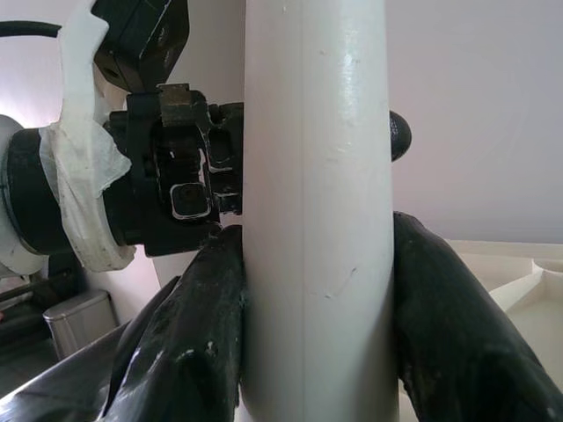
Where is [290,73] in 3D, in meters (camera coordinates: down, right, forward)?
(-0.026, 0.002, 0.069)

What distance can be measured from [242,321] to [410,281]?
3.4cm

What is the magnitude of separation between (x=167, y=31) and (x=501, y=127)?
532 millimetres

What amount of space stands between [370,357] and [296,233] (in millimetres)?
28

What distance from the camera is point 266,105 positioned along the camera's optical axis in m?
0.072

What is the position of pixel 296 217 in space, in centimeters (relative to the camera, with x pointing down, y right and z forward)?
(0.2, 0.3, 6.7)

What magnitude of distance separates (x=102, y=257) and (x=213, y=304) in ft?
0.243

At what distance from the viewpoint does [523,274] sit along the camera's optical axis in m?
0.369

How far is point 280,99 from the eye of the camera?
7.0cm

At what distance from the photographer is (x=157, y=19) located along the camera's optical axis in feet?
0.427

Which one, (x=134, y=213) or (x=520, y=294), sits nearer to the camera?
(x=134, y=213)

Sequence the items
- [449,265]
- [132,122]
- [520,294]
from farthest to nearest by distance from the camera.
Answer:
[520,294], [132,122], [449,265]

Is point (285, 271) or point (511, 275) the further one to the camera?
point (511, 275)

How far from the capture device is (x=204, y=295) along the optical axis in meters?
0.063

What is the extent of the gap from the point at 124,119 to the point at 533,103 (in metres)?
0.560

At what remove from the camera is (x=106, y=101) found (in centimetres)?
11.4

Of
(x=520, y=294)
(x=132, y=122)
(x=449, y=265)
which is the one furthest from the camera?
(x=520, y=294)

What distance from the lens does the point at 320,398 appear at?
0.066m

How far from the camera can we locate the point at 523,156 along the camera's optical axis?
0.510 meters

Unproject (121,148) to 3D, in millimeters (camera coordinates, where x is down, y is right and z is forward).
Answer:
(-17, -47, 107)

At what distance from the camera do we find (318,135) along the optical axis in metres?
0.067

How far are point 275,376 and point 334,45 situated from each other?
64mm
